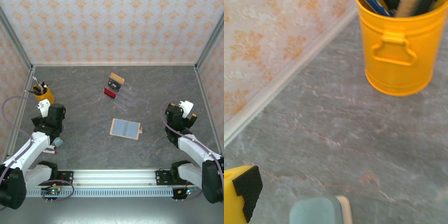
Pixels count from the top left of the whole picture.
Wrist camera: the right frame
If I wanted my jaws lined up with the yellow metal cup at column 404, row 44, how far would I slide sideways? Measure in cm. right 3.9 centimeters
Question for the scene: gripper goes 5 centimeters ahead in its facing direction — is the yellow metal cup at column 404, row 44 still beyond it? yes
